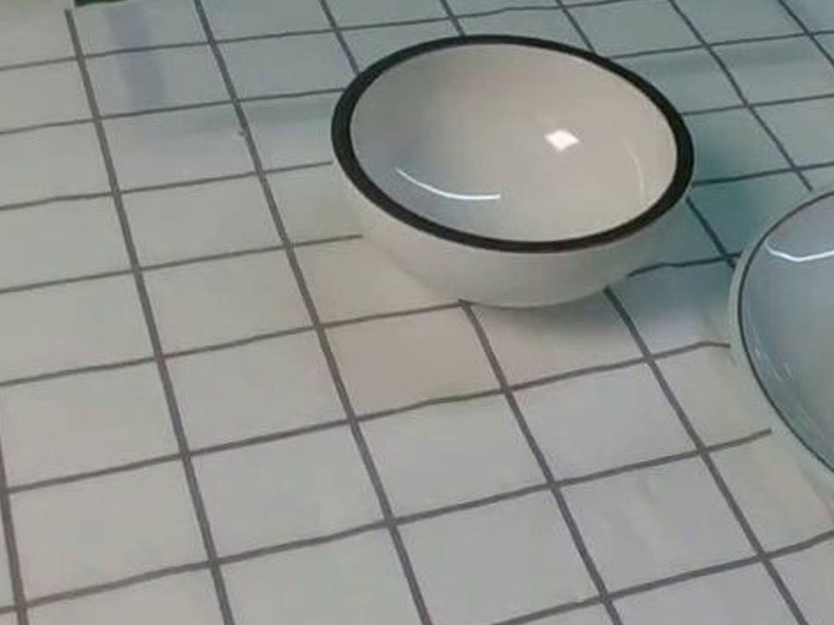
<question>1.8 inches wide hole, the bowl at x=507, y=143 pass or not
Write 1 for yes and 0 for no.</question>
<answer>0</answer>
